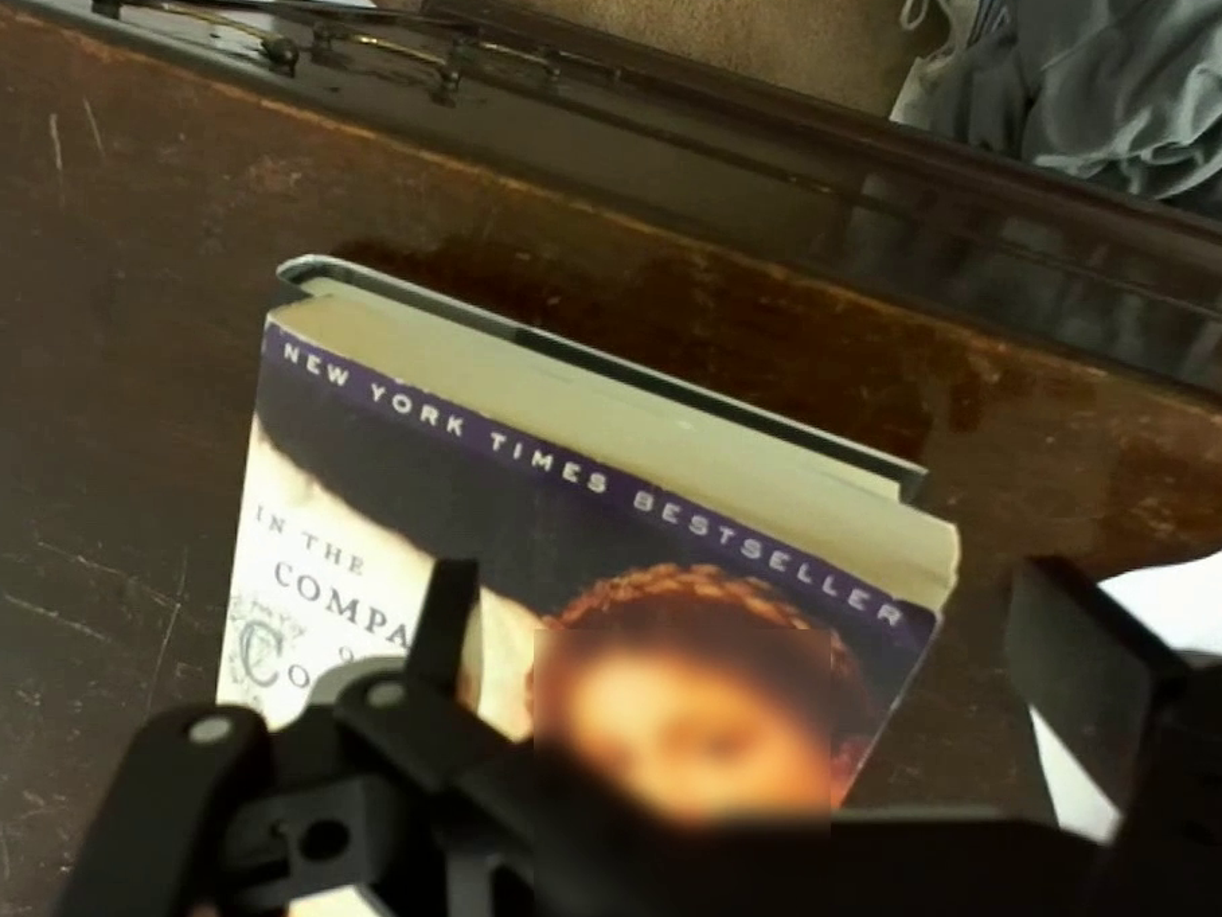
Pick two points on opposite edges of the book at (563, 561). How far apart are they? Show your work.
Real span ≈ 13.3 cm
Edge pixels: (245, 476), (923, 658)
Span in the image = sqrt((923 - 245)^2 + (658 - 476)^2) = 702 px
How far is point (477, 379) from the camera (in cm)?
18.7
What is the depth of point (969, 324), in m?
0.191
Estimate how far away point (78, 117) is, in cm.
23.8
